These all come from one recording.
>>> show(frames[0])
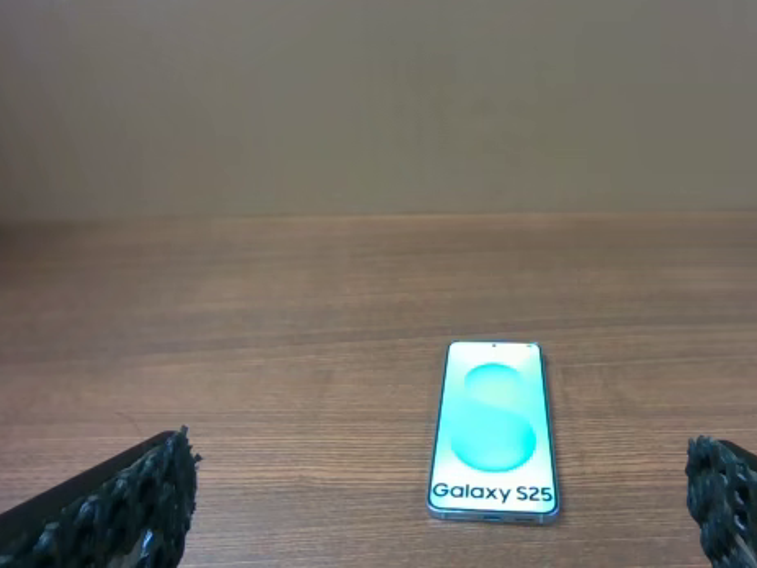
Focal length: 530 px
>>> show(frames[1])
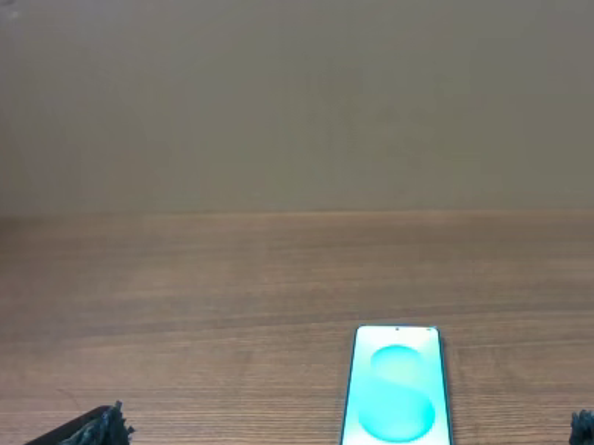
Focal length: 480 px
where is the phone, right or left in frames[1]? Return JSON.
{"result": "right"}
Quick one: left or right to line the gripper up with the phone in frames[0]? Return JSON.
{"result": "right"}
